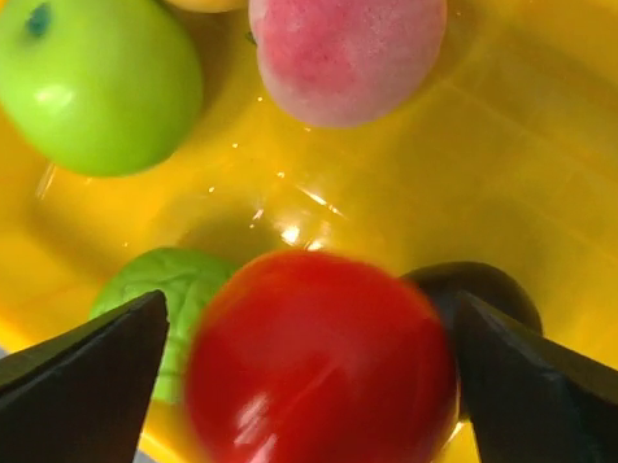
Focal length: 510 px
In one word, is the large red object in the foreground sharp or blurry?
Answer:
Blurry
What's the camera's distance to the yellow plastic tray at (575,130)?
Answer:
Around 21.0 cm
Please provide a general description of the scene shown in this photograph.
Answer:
Several rounded, fruit-like items of different colours rest in a yellow container. In the foreground, a large red item is positioned between two dark gripper fingers.
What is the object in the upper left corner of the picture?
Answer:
A green apple
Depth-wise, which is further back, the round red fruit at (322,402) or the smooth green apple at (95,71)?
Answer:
The smooth green apple
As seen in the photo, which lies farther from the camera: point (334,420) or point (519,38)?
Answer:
Point (519,38)
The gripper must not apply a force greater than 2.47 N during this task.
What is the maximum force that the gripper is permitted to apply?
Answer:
2.47 N
